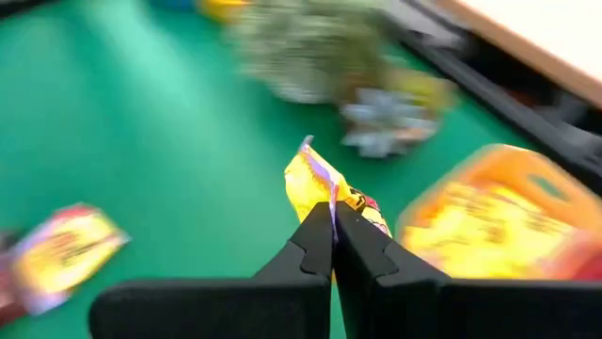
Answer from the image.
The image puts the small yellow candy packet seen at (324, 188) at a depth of 11 centimeters.
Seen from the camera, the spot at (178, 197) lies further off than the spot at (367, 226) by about 24 centimeters.
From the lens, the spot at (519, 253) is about 26 centimeters away.
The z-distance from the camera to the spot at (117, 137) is 37 centimeters.
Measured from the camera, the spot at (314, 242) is 7 centimeters away.
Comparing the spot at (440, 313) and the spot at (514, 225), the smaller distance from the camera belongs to the spot at (440, 313).
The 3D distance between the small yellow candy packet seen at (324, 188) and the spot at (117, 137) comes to 34 centimeters.
